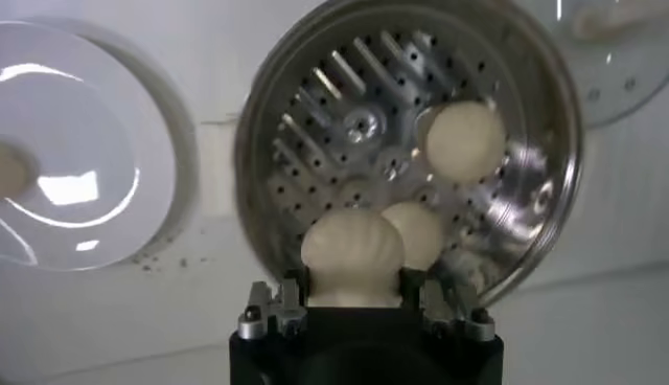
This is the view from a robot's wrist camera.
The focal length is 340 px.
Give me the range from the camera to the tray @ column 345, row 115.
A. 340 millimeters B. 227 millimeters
A. 340 millimeters

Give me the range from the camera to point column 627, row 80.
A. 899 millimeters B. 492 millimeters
B. 492 millimeters

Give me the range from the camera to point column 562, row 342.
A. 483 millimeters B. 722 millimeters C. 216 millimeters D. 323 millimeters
A. 483 millimeters

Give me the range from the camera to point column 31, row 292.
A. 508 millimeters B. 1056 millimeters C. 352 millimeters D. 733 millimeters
A. 508 millimeters

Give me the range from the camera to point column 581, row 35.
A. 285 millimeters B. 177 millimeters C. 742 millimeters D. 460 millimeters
D. 460 millimeters

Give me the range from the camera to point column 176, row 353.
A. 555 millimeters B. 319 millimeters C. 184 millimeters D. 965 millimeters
A. 555 millimeters

